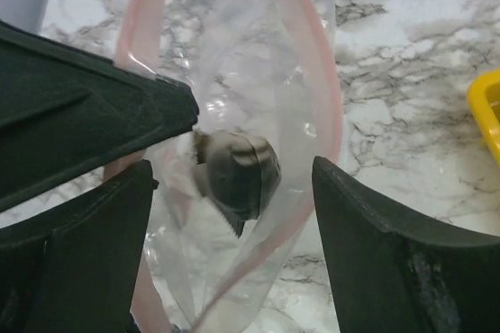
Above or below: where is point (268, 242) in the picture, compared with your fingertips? below
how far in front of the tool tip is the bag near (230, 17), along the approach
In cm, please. 31.8 centimetres
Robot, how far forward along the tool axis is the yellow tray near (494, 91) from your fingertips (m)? 0.120 metres
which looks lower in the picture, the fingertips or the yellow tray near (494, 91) the fingertips
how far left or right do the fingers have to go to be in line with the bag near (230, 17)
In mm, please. 12 millimetres to the left
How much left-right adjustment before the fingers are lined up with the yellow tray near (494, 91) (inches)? 8.3 inches to the right
